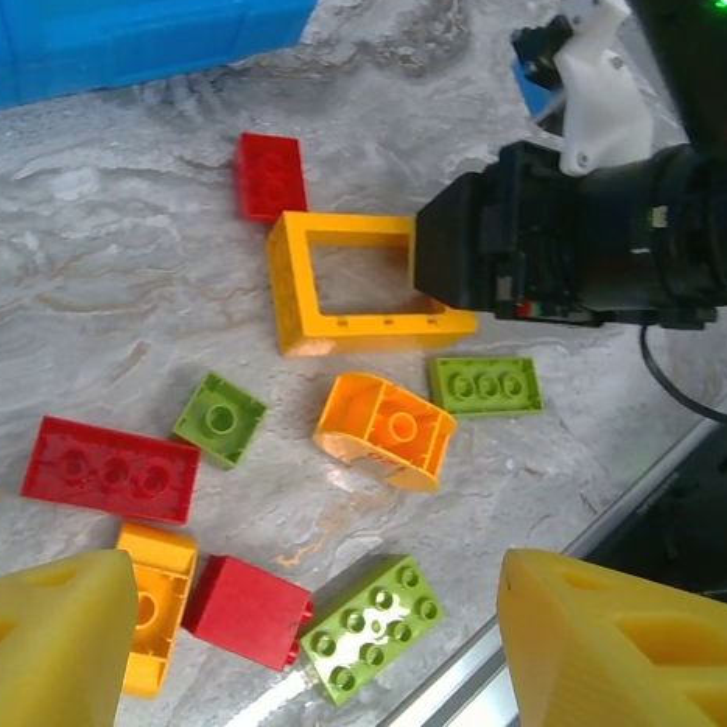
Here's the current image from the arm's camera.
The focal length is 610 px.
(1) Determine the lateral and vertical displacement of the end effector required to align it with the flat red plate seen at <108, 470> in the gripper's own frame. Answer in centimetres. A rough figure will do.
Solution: The in-plane displacement from the gripper axis to the flat red plate seen at <108, 470> amounts to 8cm to the left and 8cm down.
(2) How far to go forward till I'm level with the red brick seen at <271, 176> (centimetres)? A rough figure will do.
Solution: The red brick seen at <271, 176> is 25cm ahead.
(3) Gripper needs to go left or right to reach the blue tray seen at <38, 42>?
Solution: I'm going with left.
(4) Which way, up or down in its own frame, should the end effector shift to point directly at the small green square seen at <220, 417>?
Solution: For pointing at the small green square seen at <220, 417>, the required vertical shift in the gripper's own frame is down.
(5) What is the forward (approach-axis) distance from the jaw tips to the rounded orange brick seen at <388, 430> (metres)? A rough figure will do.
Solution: Approximately 0.16m.
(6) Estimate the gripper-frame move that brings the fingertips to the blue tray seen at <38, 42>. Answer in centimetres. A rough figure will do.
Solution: In gripper coordinates, the offset from the fingertips to the blue tray seen at <38, 42> is 11cm to the left, 8cm up and 20cm forward.
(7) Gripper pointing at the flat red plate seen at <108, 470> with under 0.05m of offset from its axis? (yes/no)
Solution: No
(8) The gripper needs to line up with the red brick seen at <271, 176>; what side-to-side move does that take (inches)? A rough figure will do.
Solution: 1in to the left or so.
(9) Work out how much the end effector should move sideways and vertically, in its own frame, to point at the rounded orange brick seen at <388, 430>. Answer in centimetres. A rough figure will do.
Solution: It's 3cm to the right and 7cm down in the gripper's frame.
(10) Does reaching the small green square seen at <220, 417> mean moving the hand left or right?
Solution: Pretty sure it's left.
